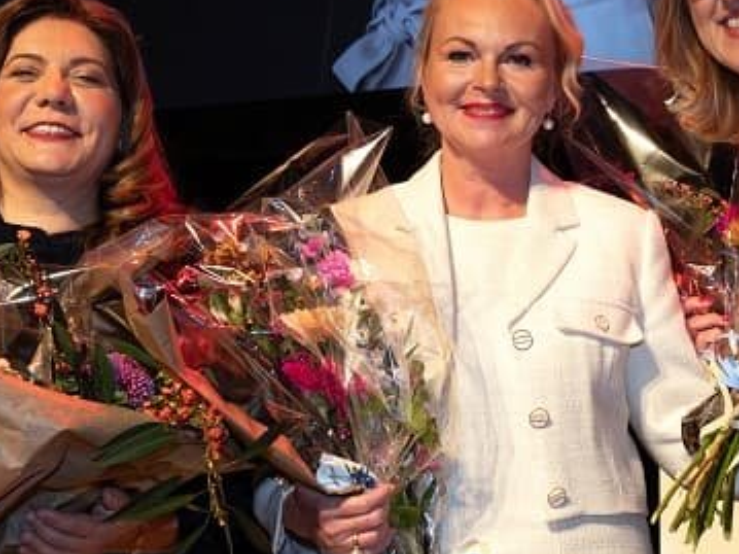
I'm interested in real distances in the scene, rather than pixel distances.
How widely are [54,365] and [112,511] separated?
181 mm

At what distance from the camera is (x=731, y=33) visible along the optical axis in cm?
237

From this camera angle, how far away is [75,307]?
232 centimetres

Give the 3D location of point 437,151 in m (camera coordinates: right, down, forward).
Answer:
(0.09, -0.16, 2.55)

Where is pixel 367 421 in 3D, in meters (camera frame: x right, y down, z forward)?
(0.00, 0.16, 2.23)

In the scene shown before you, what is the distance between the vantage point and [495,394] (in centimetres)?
234

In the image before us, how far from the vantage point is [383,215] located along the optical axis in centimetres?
240

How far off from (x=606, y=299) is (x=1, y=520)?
2.49 feet

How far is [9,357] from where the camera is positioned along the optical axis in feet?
7.61

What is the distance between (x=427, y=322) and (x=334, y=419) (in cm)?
16

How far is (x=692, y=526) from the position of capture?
2383 mm

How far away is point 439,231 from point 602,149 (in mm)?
272

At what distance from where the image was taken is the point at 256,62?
535cm

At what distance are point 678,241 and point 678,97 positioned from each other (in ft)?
0.60

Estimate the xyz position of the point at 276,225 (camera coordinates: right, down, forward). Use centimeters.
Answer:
(-11, -6, 235)

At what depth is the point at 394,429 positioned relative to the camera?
7.35 ft

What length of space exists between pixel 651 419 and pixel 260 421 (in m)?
0.49

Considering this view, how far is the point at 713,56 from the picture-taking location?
8.01 ft
